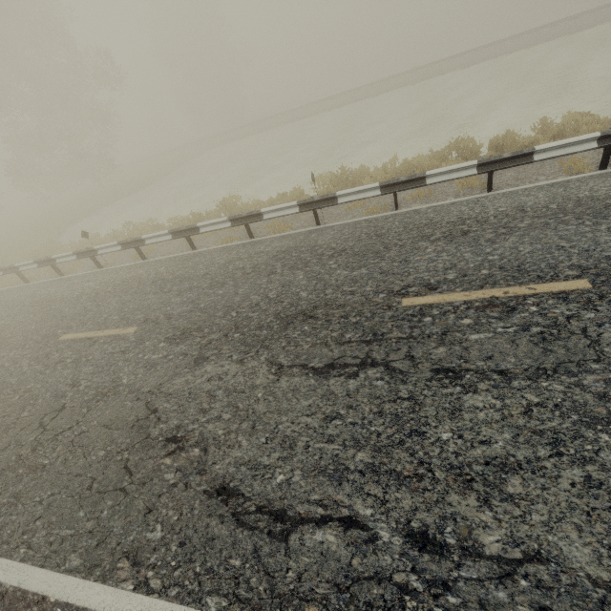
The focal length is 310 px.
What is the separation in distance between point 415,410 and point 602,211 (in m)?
4.75

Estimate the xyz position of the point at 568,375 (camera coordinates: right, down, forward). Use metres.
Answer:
(2.58, 0.69, 3.00)

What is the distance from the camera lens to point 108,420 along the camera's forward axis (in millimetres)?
4410

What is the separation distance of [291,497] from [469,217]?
19.0ft

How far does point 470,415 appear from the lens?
9.81ft

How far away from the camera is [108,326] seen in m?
6.63

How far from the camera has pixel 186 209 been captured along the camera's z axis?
1697 cm

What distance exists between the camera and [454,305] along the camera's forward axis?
416cm

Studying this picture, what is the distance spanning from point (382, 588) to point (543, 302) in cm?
353

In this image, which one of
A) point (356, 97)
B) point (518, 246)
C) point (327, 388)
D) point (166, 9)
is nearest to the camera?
point (327, 388)

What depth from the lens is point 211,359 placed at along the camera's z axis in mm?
4773

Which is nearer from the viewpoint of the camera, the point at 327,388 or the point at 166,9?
the point at 327,388

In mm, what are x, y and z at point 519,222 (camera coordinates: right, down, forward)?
(3722, -1434, 5305)

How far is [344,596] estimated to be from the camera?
2.30 m

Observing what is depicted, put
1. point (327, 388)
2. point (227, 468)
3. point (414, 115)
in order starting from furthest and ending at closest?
1. point (414, 115)
2. point (327, 388)
3. point (227, 468)

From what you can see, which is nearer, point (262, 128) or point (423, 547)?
point (423, 547)

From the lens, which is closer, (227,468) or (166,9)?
(227,468)

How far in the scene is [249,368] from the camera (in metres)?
4.36

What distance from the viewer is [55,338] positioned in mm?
6938

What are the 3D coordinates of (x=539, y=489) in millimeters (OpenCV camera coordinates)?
(1855, 1455, 2418)

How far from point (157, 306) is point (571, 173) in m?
9.47

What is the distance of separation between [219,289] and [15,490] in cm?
421
